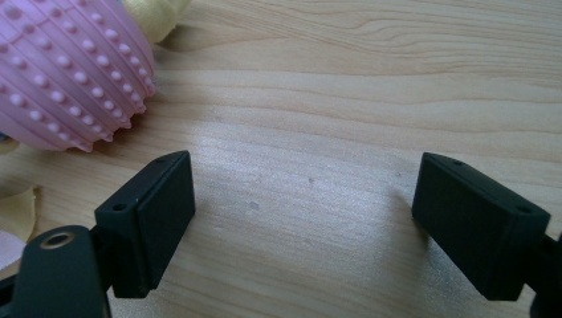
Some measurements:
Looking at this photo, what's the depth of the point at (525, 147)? about 11.2 cm
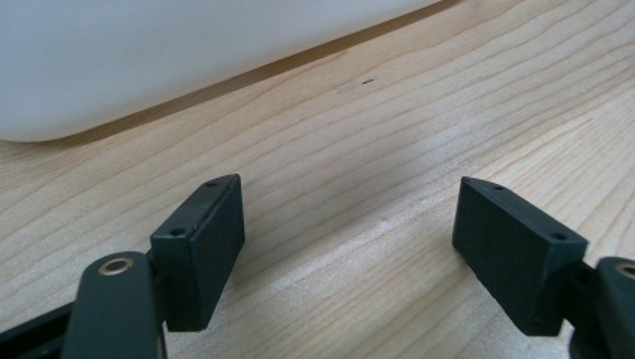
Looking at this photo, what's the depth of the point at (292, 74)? about 14.1 cm
